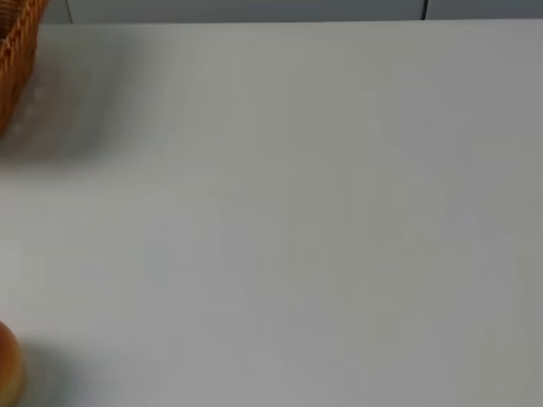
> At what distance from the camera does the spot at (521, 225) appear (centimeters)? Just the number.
50.4
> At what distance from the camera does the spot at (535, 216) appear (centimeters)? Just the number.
51.1
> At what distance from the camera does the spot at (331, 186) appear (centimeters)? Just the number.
52.9
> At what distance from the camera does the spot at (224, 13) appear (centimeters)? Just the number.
82.1
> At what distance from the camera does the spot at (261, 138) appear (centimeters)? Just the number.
56.7
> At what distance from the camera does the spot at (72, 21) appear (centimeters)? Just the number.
85.5
